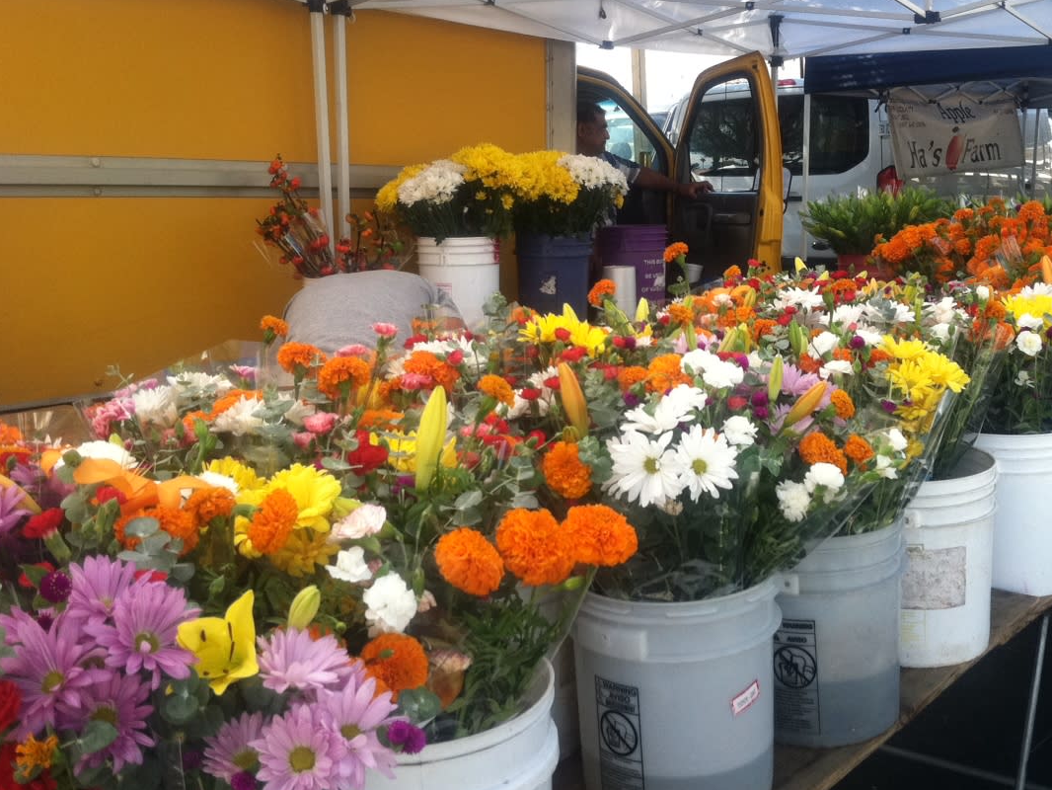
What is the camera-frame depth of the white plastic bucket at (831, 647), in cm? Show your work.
Edge pixels: (839, 536), (835, 747)
Physical size parallel to the image plane ≈ 25.7 cm
Size in the image = √((839 - 835)² + (747 - 536)²) = 211 px
Focal length ≈ 1030 px
Distance = focal length × physical size / size in the image = 1030 × 25.7 / 211 = 125.5 cm
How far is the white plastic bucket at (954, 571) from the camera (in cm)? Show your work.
Edge pixels: (969, 449), (960, 664)
Physical size parallel to the image plane ≈ 30.4 cm
Size in the image = √((969 - 960)² + (664 - 449)²) = 215 px
Distance = focal length × physical size / size in the image = 1030 × 30.4 / 215 = 145.6 cm
